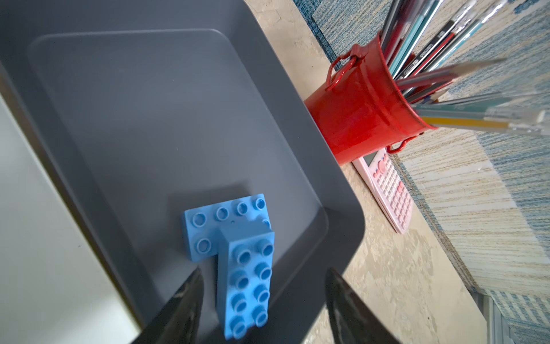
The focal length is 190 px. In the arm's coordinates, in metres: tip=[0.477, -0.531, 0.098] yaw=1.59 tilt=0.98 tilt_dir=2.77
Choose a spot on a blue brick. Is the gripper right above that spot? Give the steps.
Blue brick: at (247, 282)
Going straight down, the gripper lands at: (239, 273)
Gap right in the image: about 0.005 m
Gap up in the image: about -0.005 m
Image right, in the arm's axes = (cos(yaw), sin(yaw)) = (cos(1.59), sin(1.59)) = (-0.019, 1.000)
Image up, in the arm's axes = (-sin(yaw), cos(yaw)) = (-1.000, -0.019)
Move = gap right * image right + gap up * image up = 0.005 * (-0.019, 1.000) + (-0.005) * (-1.000, -0.019) = (0.005, 0.005) m
New position = tip + move = (0.477, -0.531) + (0.005, 0.005) = (0.482, -0.526) m
Distance to move = sqrt(0.005^2 + 0.005^2) = 0.007 m
Lined up (within 0.02 m)? 0.007 < 0.02, so yes
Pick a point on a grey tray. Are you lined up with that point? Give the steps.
Grey tray: at (149, 118)
Going straight down, the gripper lands at: (239, 273)
Gap right in the image: about -0.068 m
Gap up in the image: about 0.104 m
Image right, in the arm's axes = (cos(yaw), sin(yaw)) = (cos(1.59), sin(1.59)) = (-0.019, 1.000)
Image up, in the arm's axes = (-sin(yaw), cos(yaw)) = (-1.000, -0.019)
Move = gap right * image right + gap up * image up = -0.068 * (-0.019, 1.000) + 0.104 * (-1.000, -0.019) = (-0.103, -0.070) m
New position = tip + move = (0.477, -0.531) + (-0.103, -0.070) = (0.374, -0.601) m
Distance to move = sqrt((-0.103)^2 + (-0.070)^2) = 0.125 m
Lined up (within 0.02 m)? 0.125 >= 0.02, so no
